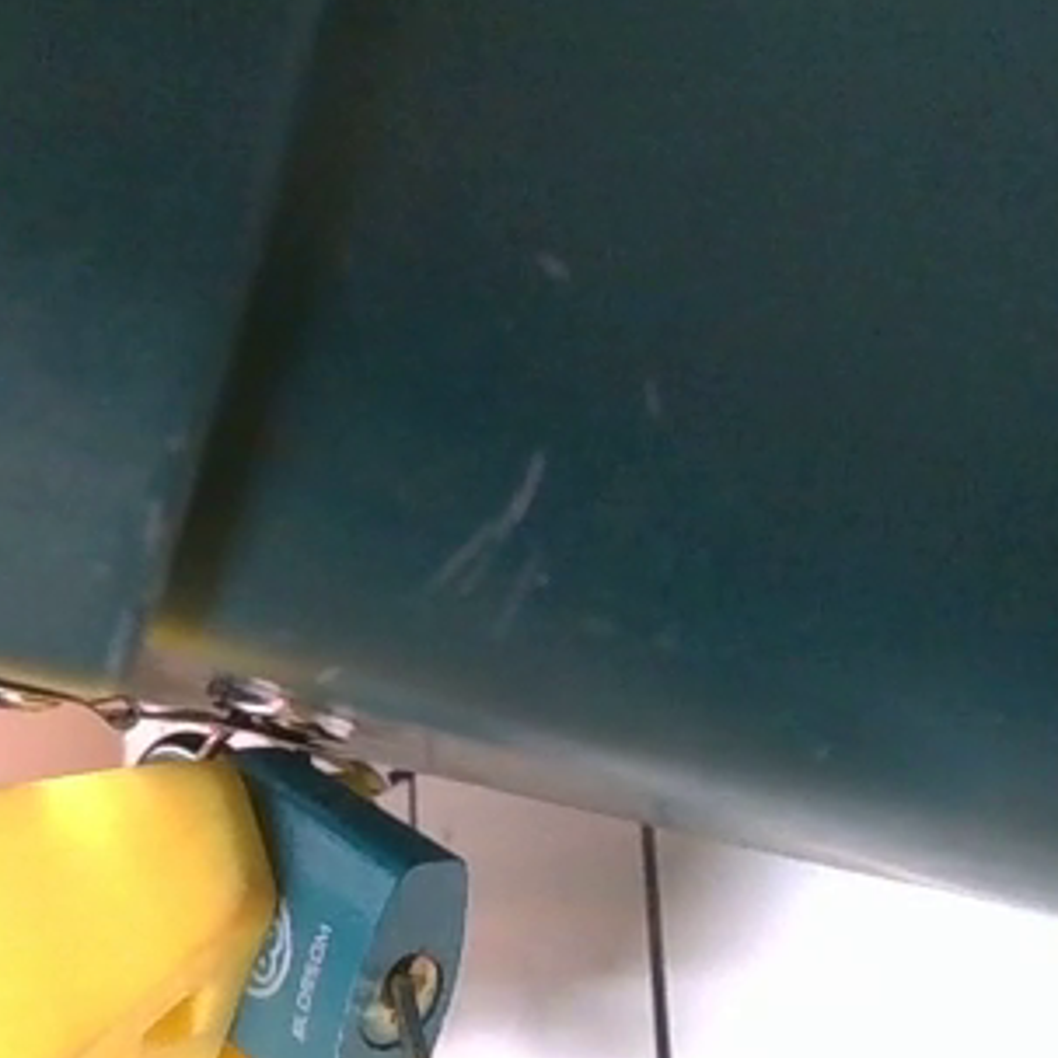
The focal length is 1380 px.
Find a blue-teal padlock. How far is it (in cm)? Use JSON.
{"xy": [368, 892], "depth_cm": 11.2}
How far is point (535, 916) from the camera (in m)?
0.243
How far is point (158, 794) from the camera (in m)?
0.118
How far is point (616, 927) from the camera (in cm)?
21.7
